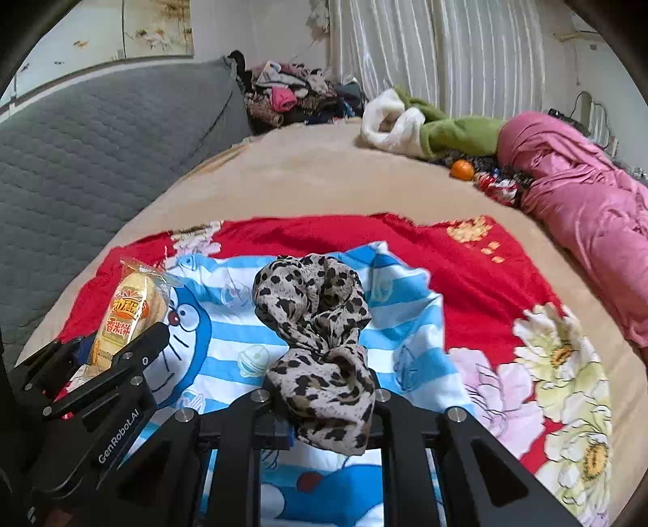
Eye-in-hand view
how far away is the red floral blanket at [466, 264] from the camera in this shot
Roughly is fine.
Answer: 26 centimeters
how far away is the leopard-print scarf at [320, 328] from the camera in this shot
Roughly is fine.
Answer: 10 centimeters
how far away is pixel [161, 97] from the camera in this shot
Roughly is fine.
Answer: 64 centimeters
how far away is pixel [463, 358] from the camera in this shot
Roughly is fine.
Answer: 20 centimeters
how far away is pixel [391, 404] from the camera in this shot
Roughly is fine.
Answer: 7 centimeters
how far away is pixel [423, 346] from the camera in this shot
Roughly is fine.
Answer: 17 centimeters
